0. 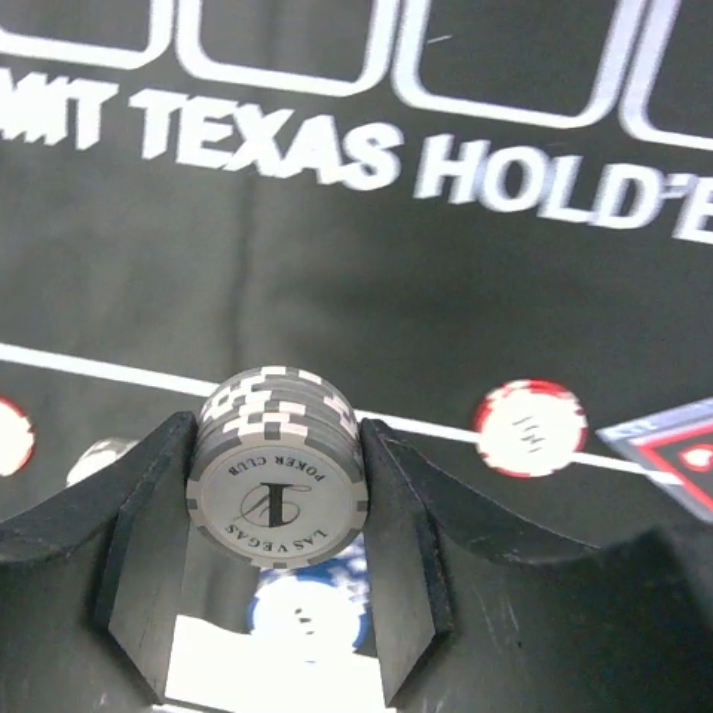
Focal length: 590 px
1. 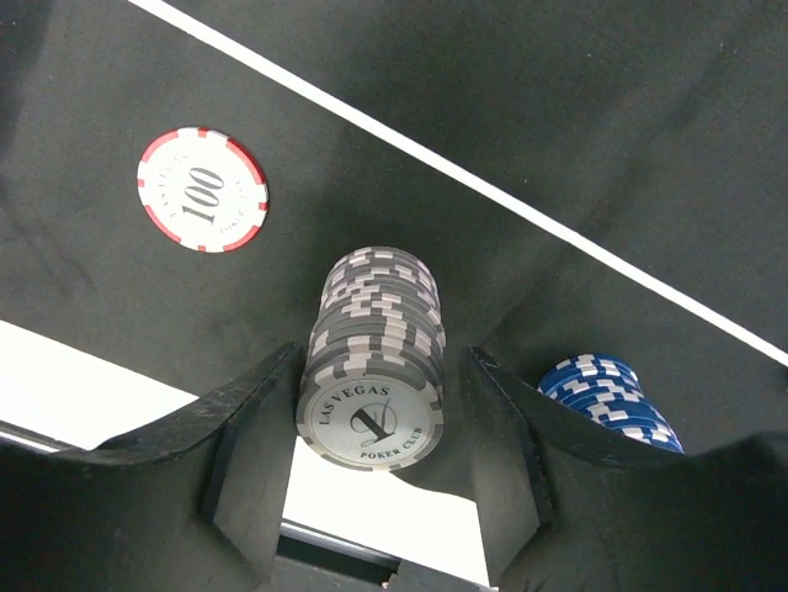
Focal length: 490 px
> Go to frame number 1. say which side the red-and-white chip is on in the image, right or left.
left
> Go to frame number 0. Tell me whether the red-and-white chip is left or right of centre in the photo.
right
